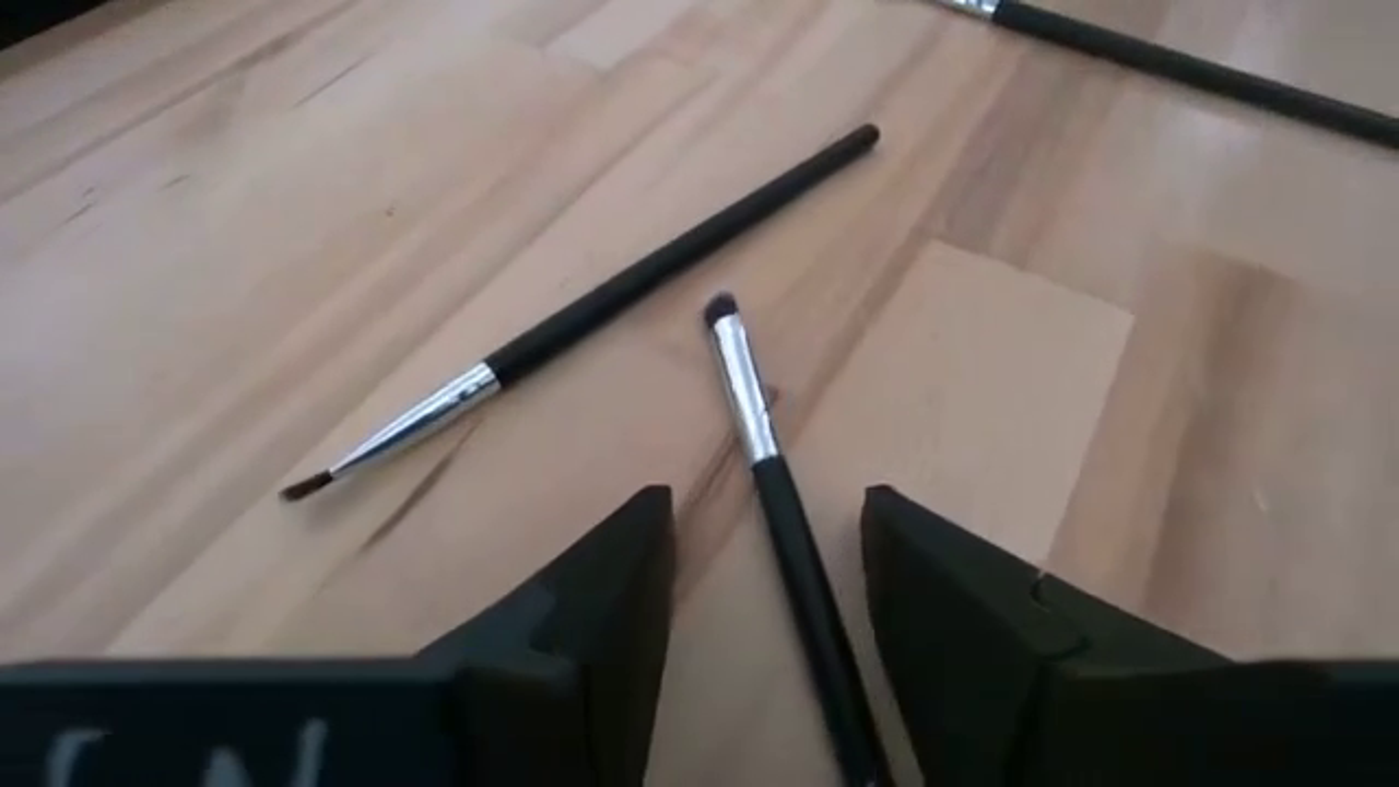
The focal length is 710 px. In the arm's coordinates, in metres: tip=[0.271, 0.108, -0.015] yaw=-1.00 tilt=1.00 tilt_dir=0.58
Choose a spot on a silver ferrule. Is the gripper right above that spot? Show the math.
Silver ferrule: pixel (726, 331)
Where the gripper would land: (770, 529)
Offset right in the image ≈ -0.006 m
Offset up in the image ≈ 0.039 m
Image right, in the arm's axes = (cos(yaw), sin(yaw)) = (cos(-1.00), sin(-1.00)) = (0.540, -0.841)
Image up, in the arm's axes = (-sin(yaw), cos(yaw)) = (0.841, 0.540)
Move = offset right · image right + offset up · image up = -0.006 · (0.540, -0.841) + 0.039 · (0.841, 0.540) = (0.030, 0.026) m
Target = tip + move = (0.271, 0.108) + (0.030, 0.026) = (0.301, 0.134) m
Length of the move = √(0.030² + 0.026²) = 0.040 m
Lined up (within 0.02 m)? 0.040 ≥ 0.02, so no
